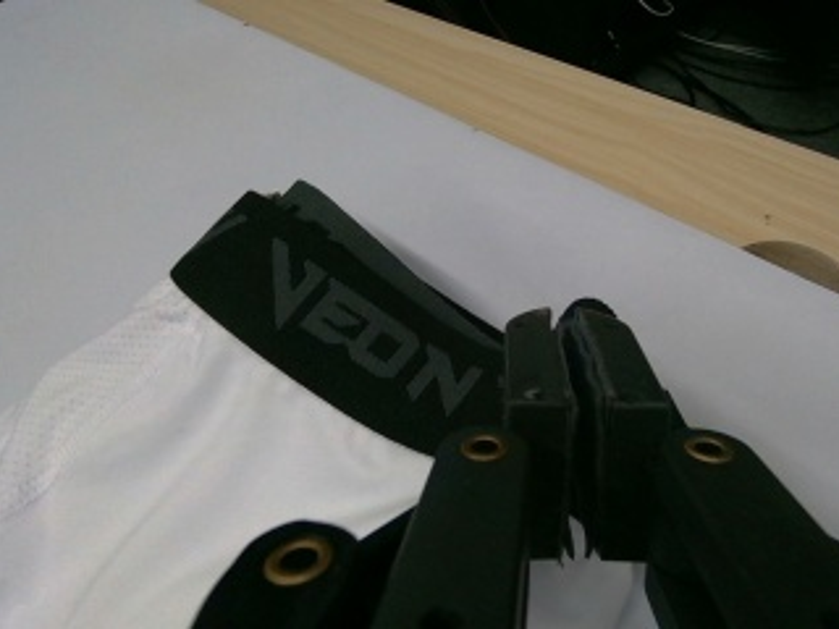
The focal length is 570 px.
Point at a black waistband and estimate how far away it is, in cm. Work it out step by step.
Position in the image: (287, 273)
Edges: (305, 384), (401, 263)
Size in the image = √((401 − 305)² + (384 − 263)²) = 154 px
Real size ≈ 4.3 cm
Depth = focal length × real size ÷ size in the image = 570 × 4.3 ÷ 154 = 15.9 cm
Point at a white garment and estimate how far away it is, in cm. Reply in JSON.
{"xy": [169, 449], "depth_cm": 17.3}
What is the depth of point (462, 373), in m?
0.154
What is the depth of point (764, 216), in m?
0.245
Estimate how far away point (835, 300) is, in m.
0.189
